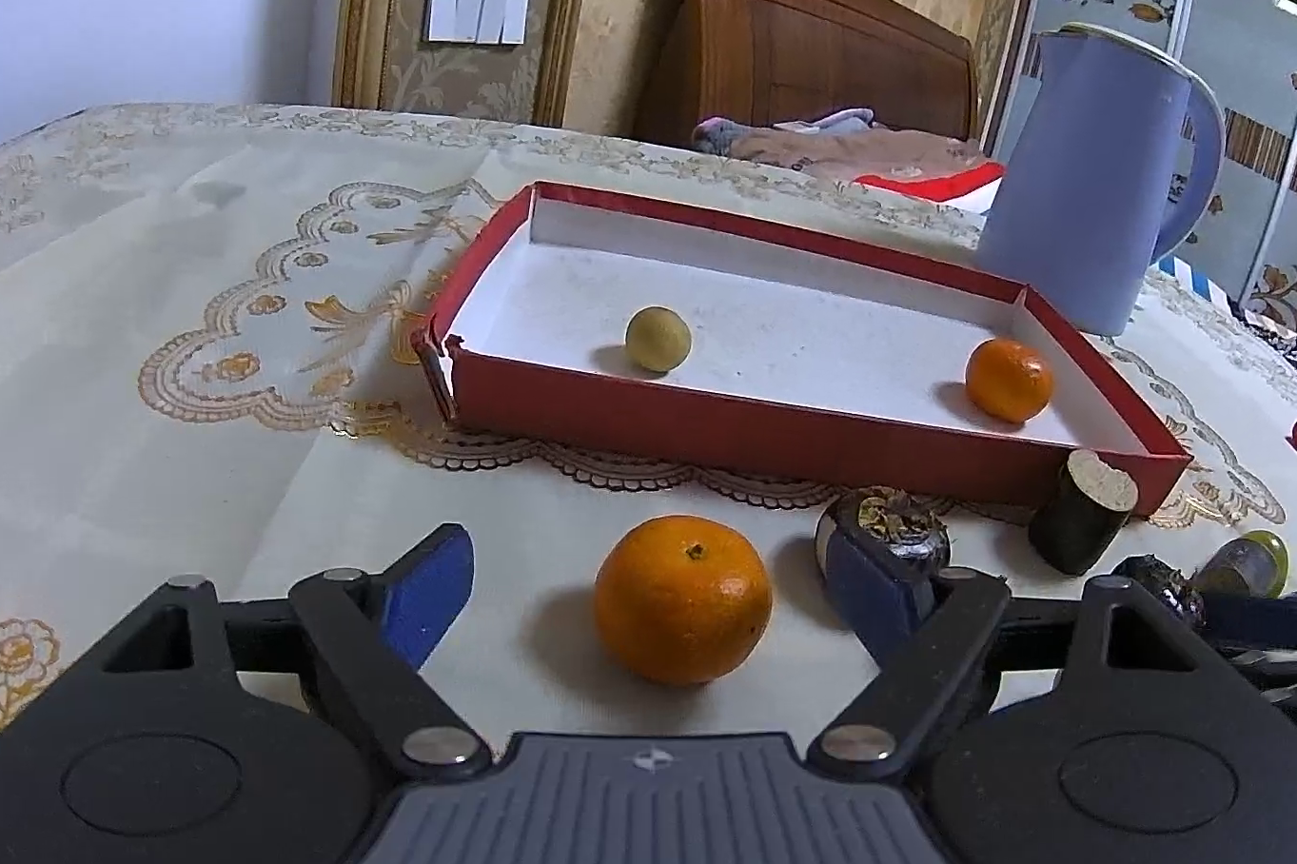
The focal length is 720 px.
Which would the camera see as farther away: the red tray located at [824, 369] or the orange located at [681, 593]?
The red tray.
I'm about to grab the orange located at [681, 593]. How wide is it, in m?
0.042m.
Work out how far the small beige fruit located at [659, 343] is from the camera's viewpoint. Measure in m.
0.283m.
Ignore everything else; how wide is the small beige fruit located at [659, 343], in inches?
1.0in.
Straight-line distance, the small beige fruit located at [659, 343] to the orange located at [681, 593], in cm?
14.2cm.
